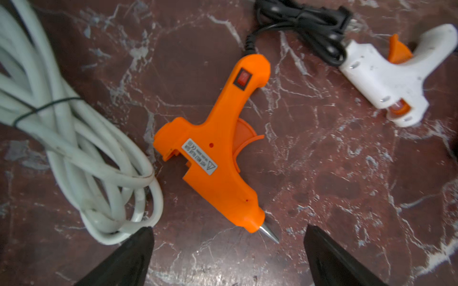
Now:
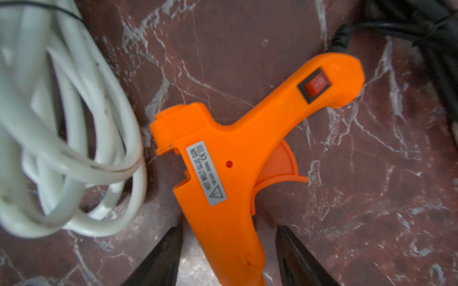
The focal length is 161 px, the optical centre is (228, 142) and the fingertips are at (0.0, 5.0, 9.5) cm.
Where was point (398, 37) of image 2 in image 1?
[284, 29]
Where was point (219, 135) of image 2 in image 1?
[198, 131]
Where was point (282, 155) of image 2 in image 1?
[242, 128]
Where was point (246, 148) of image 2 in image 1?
[217, 131]
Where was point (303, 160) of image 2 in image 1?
[259, 126]
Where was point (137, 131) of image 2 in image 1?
[143, 155]
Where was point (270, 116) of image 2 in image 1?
[224, 107]
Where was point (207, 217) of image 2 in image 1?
[210, 183]
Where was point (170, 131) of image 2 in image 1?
[167, 141]
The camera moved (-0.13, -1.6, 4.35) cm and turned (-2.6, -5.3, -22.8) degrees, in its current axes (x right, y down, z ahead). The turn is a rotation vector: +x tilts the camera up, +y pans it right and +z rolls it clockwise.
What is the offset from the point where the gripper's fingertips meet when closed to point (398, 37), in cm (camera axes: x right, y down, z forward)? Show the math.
Match in image 1: (284, 29)
Lens distortion: small, but non-square pixels can throw off triangulation
Depth by eye ≈ 9.6 cm
Right of the camera ≈ 10.2 cm
Down from the camera ≈ -5.9 cm
From the fingertips = (right, down, depth) - fingertips = (10.2, -5.9, 9.6) - (0.0, 5.0, 9.5) = (10.2, -10.9, 0.1) cm
If I closed now, would that point be between the fingertips? no
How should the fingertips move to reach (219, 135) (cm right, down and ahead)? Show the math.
Match in image 1: (198, 131)
Lens distortion: small
Without the rotation = (198, 131) rotated by (2.6, 5.3, 22.8) degrees = (221, 116)
Disparity in y = 116 - 135 = -19 px
Pixels from centre = 116 - 142 = -26 px
Depth = (focal length · move down - pixels from centre · move ahead) / disparity = (161 · (-1.6) - (-26) · 4.35) / (-19) = (-257.6 - (-113.1)) / (-19) = -144.5 / (-19) = 7.6 cm
Right of the camera = (x - centre x) · depth / focal length = (219 - 228) · 7.6 / 161 = -0.4 cm
Down from the camera = (y - centre y) · depth / focal length = (135 - 142) · 7.6 / 161 = -0.3 cm
From the fingertips = (right, down, depth) - fingertips = (-0.4, -0.3, 7.6) - (0.0, 5.0, 9.5) = (-0.4, -5.3, -1.9) cm
If I closed now, would that point be between the fingertips? no
